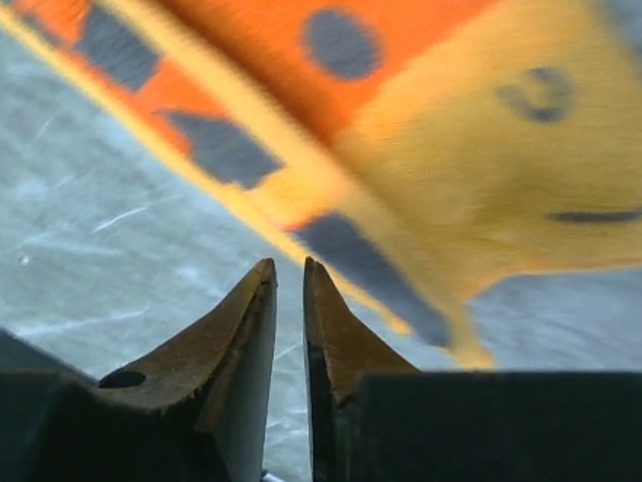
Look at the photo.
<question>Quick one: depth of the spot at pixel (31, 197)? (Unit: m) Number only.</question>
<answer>0.213</answer>
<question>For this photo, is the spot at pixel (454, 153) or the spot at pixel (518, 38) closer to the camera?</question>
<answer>spot at pixel (518, 38)</answer>
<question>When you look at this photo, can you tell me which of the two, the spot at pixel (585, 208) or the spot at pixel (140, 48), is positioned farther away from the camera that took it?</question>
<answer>spot at pixel (585, 208)</answer>
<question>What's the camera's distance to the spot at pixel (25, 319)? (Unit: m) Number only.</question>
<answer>0.283</answer>
